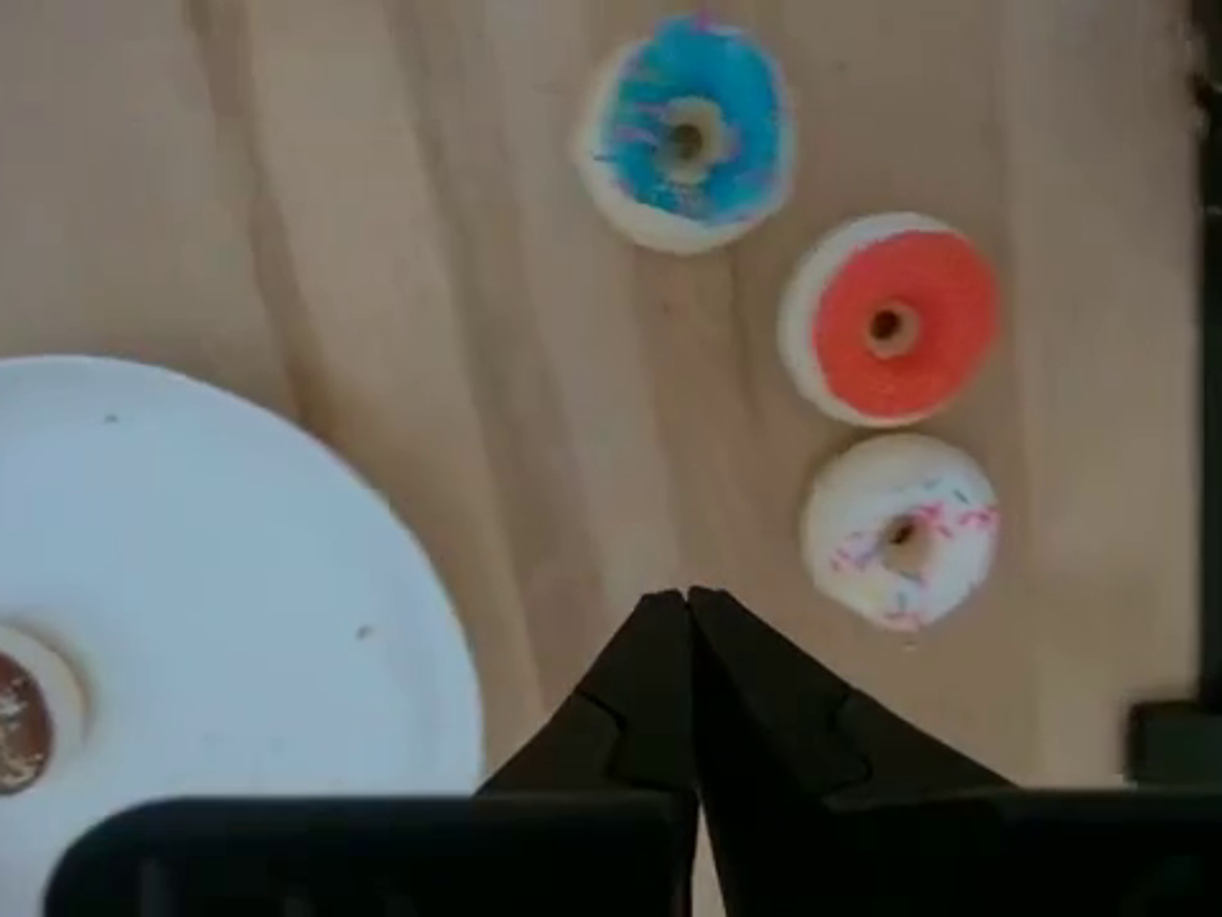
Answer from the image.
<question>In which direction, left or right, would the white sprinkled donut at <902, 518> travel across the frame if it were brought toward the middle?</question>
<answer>Left</answer>
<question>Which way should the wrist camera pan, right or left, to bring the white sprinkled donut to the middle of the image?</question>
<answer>Right</answer>
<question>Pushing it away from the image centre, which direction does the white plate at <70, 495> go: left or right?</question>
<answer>Left</answer>
